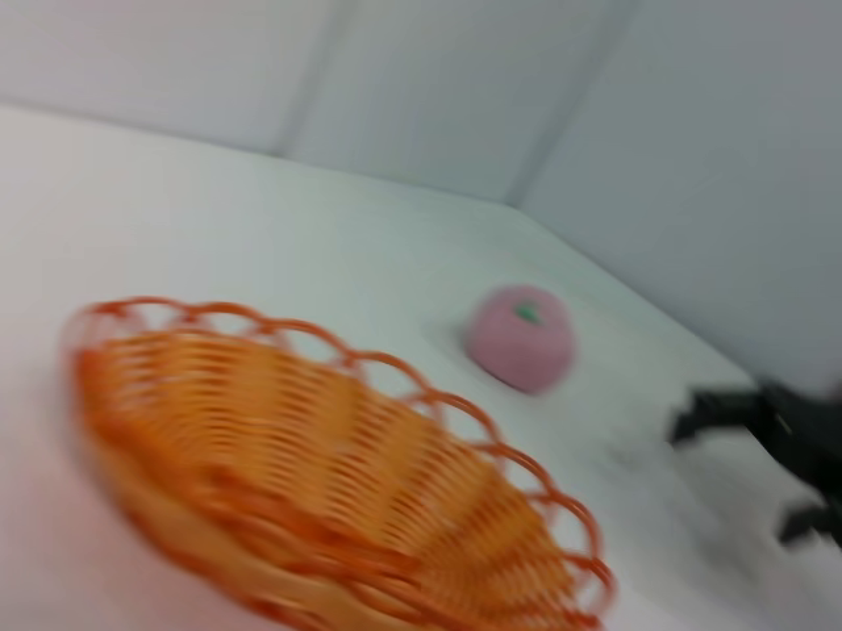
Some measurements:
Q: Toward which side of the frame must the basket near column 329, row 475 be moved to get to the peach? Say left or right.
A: right
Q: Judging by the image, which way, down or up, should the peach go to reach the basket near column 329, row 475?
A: down
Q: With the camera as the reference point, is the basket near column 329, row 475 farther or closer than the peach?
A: closer
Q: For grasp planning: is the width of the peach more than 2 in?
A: yes
